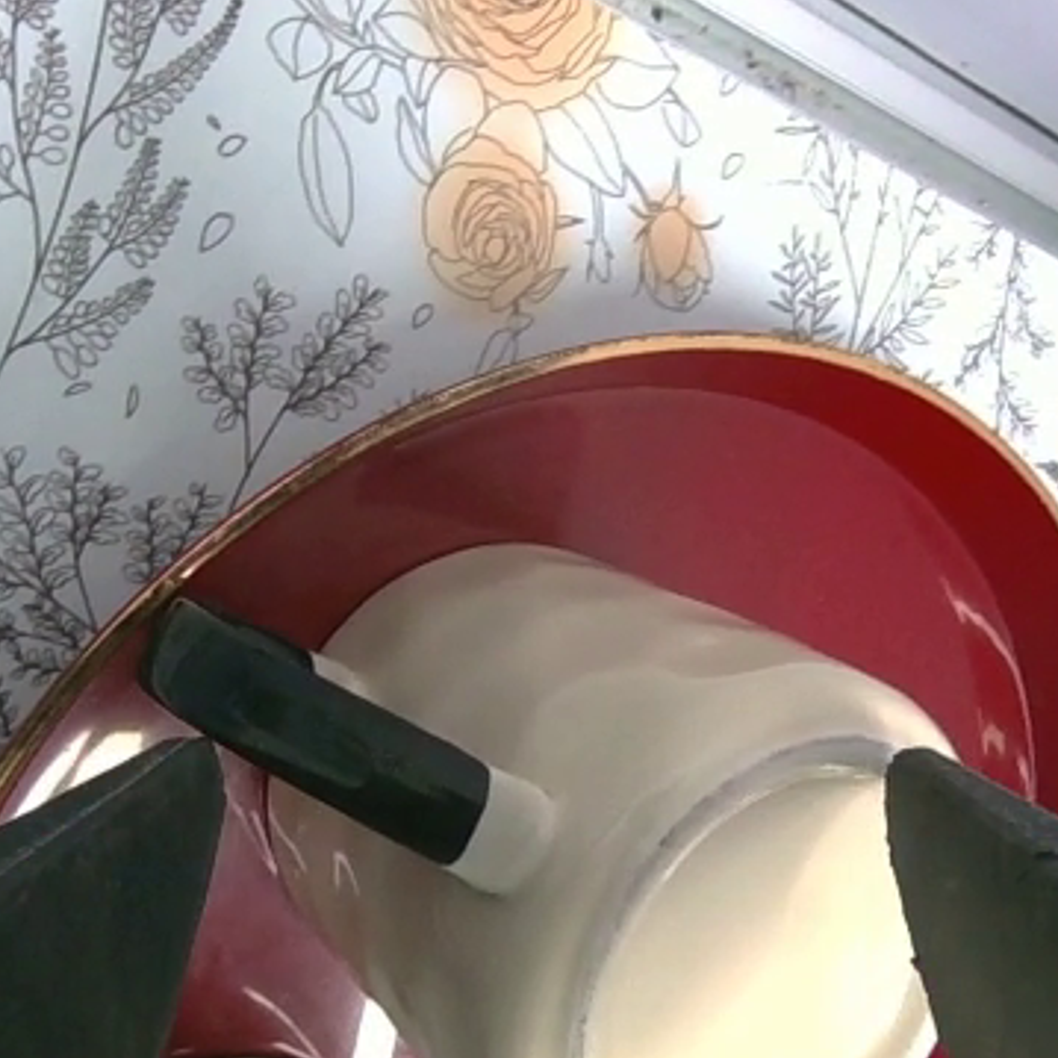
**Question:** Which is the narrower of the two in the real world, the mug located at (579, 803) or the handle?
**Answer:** The handle

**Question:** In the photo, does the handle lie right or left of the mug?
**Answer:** Left

